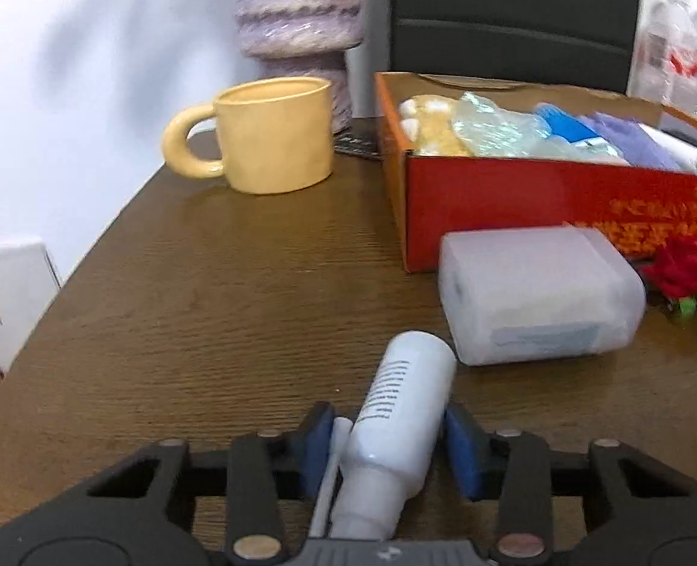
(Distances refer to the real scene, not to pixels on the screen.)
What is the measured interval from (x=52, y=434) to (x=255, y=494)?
0.500ft

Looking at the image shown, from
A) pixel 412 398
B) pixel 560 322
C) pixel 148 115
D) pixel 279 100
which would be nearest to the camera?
pixel 412 398

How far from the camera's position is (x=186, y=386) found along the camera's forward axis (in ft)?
0.616

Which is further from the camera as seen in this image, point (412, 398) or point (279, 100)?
point (279, 100)

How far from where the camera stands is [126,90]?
1.673ft

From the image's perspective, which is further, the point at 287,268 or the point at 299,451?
the point at 287,268

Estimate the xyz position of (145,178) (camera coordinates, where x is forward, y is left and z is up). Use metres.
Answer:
(0.582, 0.288, 0.148)

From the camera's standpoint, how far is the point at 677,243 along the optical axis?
211 mm

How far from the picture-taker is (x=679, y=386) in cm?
16.5

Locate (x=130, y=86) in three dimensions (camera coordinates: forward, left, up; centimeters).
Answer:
(50.7, 29.2, 25.9)

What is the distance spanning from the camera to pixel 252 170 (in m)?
0.329

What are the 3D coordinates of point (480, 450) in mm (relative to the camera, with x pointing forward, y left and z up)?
(98, -31, -39)

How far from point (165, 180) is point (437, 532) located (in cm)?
36.9

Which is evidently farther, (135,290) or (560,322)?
(135,290)

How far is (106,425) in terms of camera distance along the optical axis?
0.170 metres

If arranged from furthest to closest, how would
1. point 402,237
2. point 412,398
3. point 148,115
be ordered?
point 148,115
point 402,237
point 412,398

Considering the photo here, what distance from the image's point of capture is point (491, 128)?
0.288 meters

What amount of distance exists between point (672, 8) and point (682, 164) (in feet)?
0.944

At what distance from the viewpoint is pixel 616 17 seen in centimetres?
33.6

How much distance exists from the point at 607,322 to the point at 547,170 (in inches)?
3.22

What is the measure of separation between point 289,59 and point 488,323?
0.343 metres

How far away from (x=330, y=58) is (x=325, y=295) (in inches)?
11.21

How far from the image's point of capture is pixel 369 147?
402 millimetres
